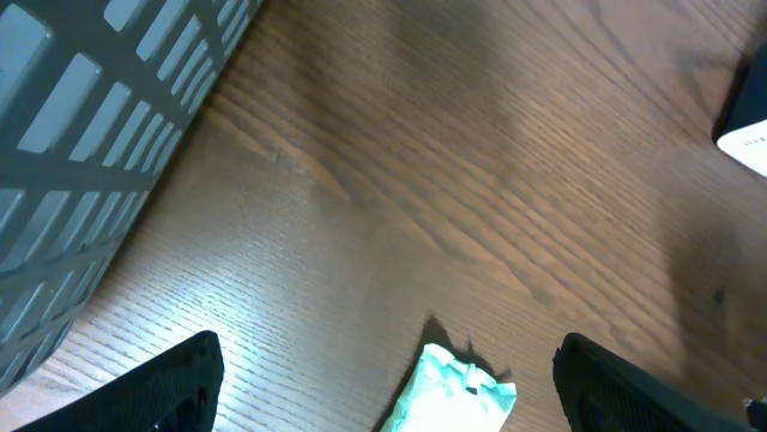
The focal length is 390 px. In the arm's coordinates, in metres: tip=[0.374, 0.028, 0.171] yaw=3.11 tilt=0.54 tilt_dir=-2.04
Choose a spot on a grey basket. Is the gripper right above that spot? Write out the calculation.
Grey basket: pixel (113, 64)
Spot straight below the gripper: (320, 271)
Offset right in the image ≈ -0.071 m
Offset up in the image ≈ 0.076 m
Image right, in the arm's axes = (cos(yaw), sin(yaw)) = (cos(3.11), sin(3.11)) = (-1.000, 0.032)
Image up, in the arm's axes = (-sin(yaw), cos(yaw)) = (-0.032, -1.000)
Move = offset right · image right + offset up · image up = -0.071 · (-1.000, 0.032) + 0.076 · (-0.032, -1.000) = (0.069, -0.078) m
New position = tip + move = (0.374, 0.028) + (0.069, -0.078) = (0.443, -0.050) m
Distance to move = √(0.069² + (-0.078)²) = 0.104 m
Lined up (within 0.02 m)? 0.104 ≥ 0.02, so no
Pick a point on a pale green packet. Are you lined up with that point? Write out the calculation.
Pale green packet: pixel (440, 406)
Spot straight below the gripper: (320, 271)
Offset right in the image ≈ 0.079 m
Offset up in the image ≈ -0.090 m
Image right, in the arm's axes = (cos(yaw), sin(yaw)) = (cos(3.11), sin(3.11)) = (-1.000, 0.032)
Image up, in the arm's axes = (-sin(yaw), cos(yaw)) = (-0.032, -1.000)
Move = offset right · image right + offset up · image up = 0.079 · (-1.000, 0.032) + (-0.090) · (-0.032, -1.000) = (-0.076, 0.093) m
New position = tip + move = (0.374, 0.028) + (-0.076, 0.093) = (0.298, 0.121) m
Distance to move = √((-0.076)² + 0.093²) = 0.120 m
Lined up (within 0.02 m)? 0.120 ≥ 0.02, so no
